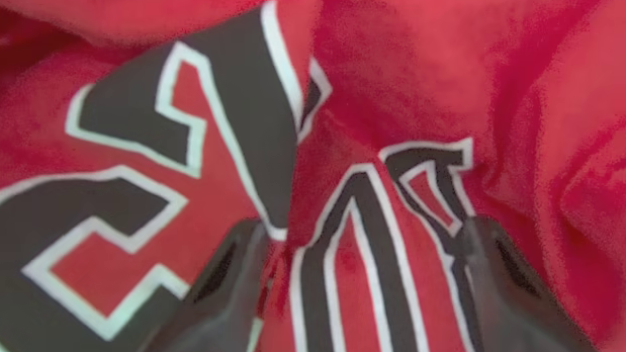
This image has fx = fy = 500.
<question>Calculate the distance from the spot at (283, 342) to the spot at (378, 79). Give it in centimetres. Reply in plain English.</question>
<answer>Close to 5.8 cm.</answer>
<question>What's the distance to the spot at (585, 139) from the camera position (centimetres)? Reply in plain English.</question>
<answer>Approximately 9.3 cm.</answer>
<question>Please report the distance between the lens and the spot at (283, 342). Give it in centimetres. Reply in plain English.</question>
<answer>10.1 cm.</answer>
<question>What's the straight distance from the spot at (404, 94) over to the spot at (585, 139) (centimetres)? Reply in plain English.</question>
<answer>That's roughly 3.7 cm.</answer>
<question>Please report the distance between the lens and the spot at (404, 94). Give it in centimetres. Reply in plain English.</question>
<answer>Somewhere near 10.0 cm.</answer>
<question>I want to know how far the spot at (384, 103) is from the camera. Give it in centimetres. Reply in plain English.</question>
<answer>About 10.2 cm.</answer>
